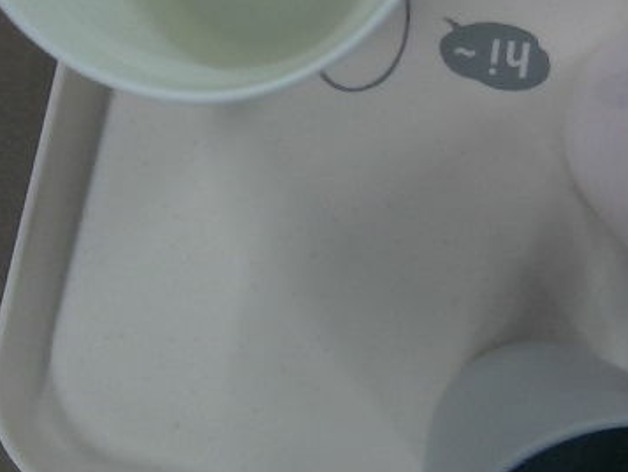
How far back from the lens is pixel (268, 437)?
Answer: 22.3 centimetres.
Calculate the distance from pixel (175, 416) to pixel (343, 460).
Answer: 4.7 centimetres.
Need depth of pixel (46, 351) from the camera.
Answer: 22.1 centimetres.
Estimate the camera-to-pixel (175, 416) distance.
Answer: 22.4 centimetres.
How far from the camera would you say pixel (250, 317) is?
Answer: 21.8 centimetres.
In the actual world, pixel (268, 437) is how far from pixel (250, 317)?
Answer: 3.3 centimetres.
